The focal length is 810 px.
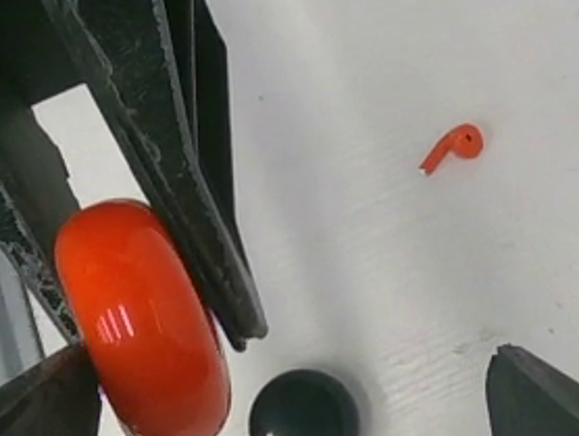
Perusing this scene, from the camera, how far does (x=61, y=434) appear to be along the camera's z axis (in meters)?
0.123

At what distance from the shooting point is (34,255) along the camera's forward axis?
6.03 inches

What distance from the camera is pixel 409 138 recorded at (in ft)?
1.292

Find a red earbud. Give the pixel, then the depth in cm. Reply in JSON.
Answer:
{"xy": [450, 147], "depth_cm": 38.2}

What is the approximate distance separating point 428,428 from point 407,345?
1.51 inches

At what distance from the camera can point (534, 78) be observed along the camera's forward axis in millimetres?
390

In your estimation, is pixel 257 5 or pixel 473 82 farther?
pixel 257 5

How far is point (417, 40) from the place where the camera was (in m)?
0.407

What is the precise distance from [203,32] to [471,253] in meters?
0.215

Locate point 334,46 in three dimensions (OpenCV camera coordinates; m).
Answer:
(0.023, -0.086, 0.415)

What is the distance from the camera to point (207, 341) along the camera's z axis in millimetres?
145

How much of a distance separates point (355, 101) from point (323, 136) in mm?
24

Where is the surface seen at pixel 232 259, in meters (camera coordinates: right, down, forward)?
(-0.011, 0.008, 0.162)

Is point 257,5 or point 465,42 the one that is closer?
point 465,42

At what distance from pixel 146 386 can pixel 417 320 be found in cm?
24.5

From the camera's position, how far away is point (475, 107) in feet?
1.284

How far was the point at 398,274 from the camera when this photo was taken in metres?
0.377

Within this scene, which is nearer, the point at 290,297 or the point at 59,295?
the point at 59,295
